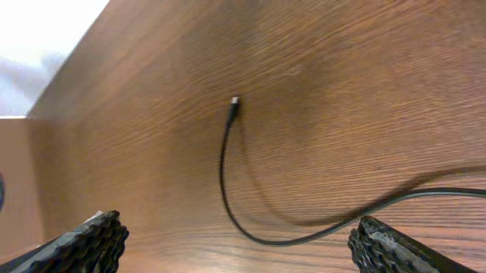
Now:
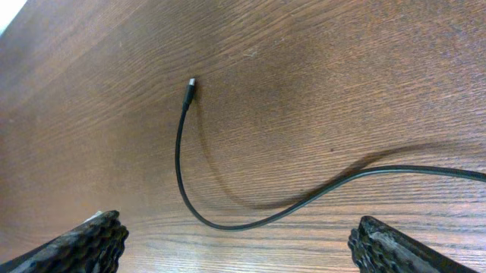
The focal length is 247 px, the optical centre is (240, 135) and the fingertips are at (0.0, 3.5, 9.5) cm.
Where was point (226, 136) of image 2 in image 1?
[269, 152]
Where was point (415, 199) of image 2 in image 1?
[476, 224]
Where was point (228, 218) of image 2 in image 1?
[270, 233]
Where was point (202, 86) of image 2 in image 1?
[244, 104]
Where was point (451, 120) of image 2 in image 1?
out of view
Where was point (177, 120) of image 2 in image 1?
[221, 136]
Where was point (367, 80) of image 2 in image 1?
[417, 97]
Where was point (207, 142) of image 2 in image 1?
[250, 157]
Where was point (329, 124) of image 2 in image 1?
[377, 142]
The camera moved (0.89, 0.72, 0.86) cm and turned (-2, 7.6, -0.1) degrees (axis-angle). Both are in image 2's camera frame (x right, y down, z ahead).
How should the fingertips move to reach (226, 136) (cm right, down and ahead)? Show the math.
Same point in image 1: (269, 152)
Lens distortion: small
Corrected for the turn = (269, 152) rotated by (2, -7.6, 0.1) degrees = (236, 143)
Disparity in x = 236 − 226 = 10 px
Pixels from centre = 236 − 240 = -4 px
Depth = (focal length × move right − pixels from centre × move ahead) ÷ disparity = (247 × 0.89 − (-4) × 0.86) ÷ 10 = (219.83 − (-3.44)) ÷ 10 = 223.27 ÷ 10 = 22.3 cm
Right of the camera = (x − centre x) × depth ÷ focal length = (226 − 240) × 22.3 ÷ 247 = -1.3 cm
Down from the camera = (y − centre y) × depth ÷ focal length = (136 − 135) × 22.3 ÷ 247 = 0.1 cm
Offset = (right, down, depth) − fingertips = (-1.3, 0.1, 22.3) − (0.0, 3.5, 9.5) = (-1.3, -3.4, 12.8) cm
If I closed now, would that point be between the fingertips? no
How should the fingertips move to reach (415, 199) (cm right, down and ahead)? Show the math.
Same point in image 1: (476, 224)
Lens distortion: small
Corrected for the turn = (476, 224) rotated by (2, -7.6, 0.1) degrees = (418, 206)
Disparity in y = 206 − 199 = 7 px, too small to triangulate
Depth by eye ≈ 16.0 cm
Right of the camera ≈ 11.5 cm
Down from the camera ≈ 4.2 cm
Offset = (right, down, depth) − fingertips = (11.5, 4.2, 16.0) − (0.0, 3.5, 9.5) = (11.5, 0.7, 6.5) cm
If I closed now, would that point be between the fingertips? no
